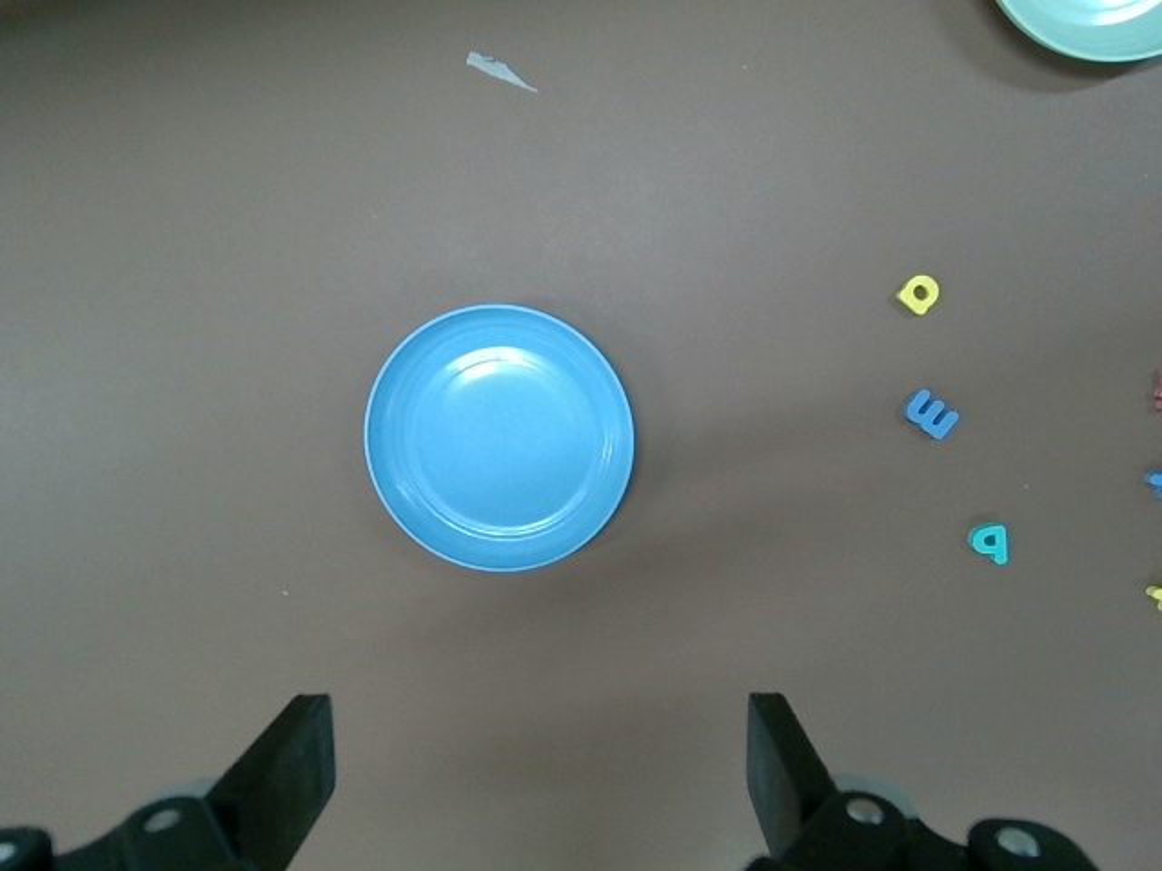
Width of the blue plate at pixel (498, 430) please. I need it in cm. Approximately 19.6 centimeters.
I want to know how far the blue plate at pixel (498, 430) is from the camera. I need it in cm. Approximately 53.0 centimeters.
